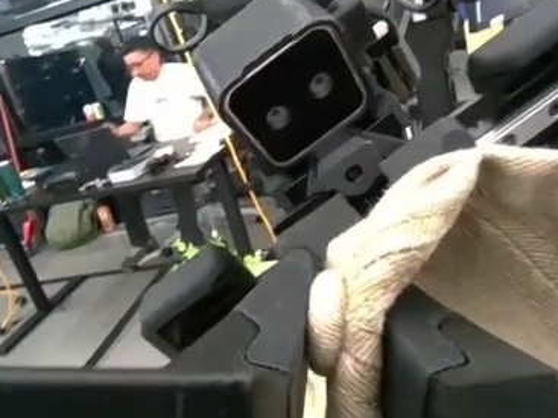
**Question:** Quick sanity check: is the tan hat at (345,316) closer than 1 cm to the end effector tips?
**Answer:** No

